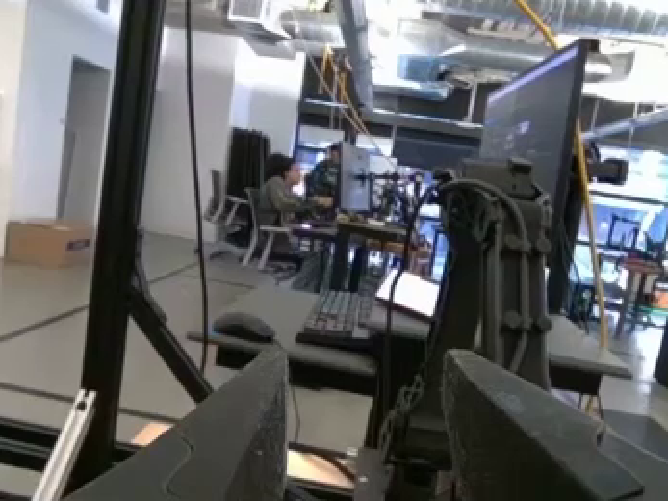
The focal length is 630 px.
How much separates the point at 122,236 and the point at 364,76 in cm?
477.8

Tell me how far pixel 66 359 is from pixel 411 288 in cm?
268.7

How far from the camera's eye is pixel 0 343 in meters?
3.40

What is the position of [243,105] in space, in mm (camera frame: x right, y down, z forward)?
(-833, -1332, 5717)

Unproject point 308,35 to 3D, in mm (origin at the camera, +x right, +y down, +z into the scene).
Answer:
(-220, -1871, 5456)

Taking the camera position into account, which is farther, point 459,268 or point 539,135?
point 539,135

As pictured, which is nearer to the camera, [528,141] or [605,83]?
[528,141]

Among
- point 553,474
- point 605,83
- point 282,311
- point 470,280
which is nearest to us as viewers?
point 553,474

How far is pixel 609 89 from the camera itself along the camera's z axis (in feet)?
17.09

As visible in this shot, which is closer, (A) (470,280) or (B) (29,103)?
(A) (470,280)

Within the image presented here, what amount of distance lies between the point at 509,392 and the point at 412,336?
1064 mm

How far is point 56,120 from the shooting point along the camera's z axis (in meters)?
5.57

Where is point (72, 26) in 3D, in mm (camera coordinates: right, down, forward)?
(-2378, -2036, 5590)

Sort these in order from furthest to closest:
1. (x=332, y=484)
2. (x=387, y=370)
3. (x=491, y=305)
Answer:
(x=387, y=370)
(x=332, y=484)
(x=491, y=305)

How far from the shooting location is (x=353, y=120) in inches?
214.46

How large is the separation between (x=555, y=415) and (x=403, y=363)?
1078 millimetres

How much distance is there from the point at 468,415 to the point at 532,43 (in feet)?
18.61

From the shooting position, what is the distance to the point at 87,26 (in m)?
5.77

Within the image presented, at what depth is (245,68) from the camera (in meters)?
5.69

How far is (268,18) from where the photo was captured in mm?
5283

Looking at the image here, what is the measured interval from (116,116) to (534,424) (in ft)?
2.09

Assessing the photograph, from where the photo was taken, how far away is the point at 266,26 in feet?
17.40

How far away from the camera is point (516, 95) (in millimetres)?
1274
